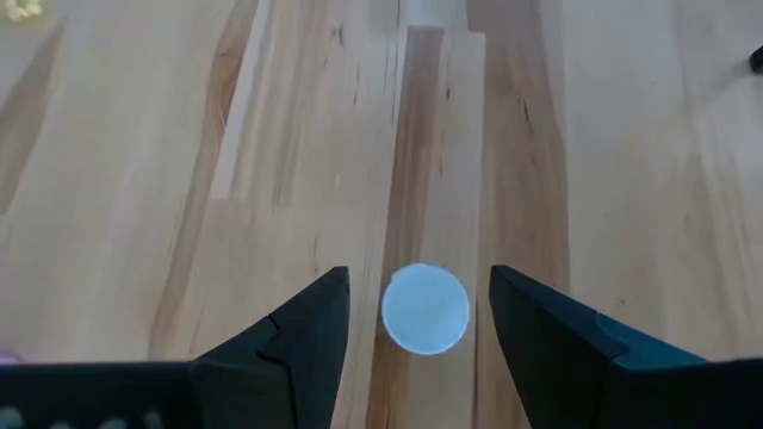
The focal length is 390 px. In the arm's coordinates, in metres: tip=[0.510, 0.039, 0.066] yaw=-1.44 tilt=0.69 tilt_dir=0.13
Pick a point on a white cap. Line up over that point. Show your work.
White cap: at (425, 302)
Going straight down, the gripper lands at: (424, 285)
Gap right in the image ≈ 0.000 m
Gap up in the image ≈ -0.005 m
Image right, in the arm's axes = (cos(yaw), sin(yaw)) = (cos(-1.44), sin(-1.44)) = (0.130, -0.991)
Image up, in the arm's axes = (-sin(yaw), cos(yaw)) = (0.991, 0.130)
Move = gap right * image right + gap up * image up = 0.000 * (0.130, -0.991) + (-0.005) * (0.991, 0.130) = (-0.005, -0.001) m
Goal = tip + move = (0.510, 0.039) + (-0.005, -0.001) = (0.505, 0.038) m
Length of the move = sqrt((-0.005)^2 + (-0.001)^2) = 0.005 m
Lined up before moving (within 0.02 m)? 0.005 < 0.02, so yes
